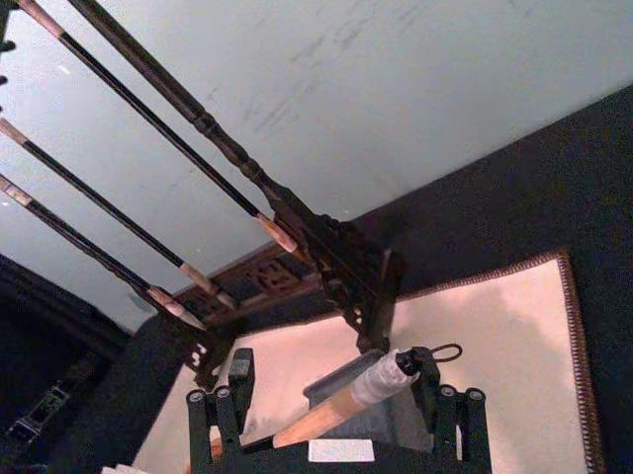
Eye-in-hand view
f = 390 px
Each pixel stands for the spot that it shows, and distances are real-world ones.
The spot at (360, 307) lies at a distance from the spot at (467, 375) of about 3.6 inches.
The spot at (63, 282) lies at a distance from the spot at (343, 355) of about 35.3 inches.
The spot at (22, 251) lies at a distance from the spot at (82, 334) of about 9.8 inches.
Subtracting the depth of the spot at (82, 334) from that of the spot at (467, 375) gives -29.6 inches.
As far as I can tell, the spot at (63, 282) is 37.5 inches from the camera.
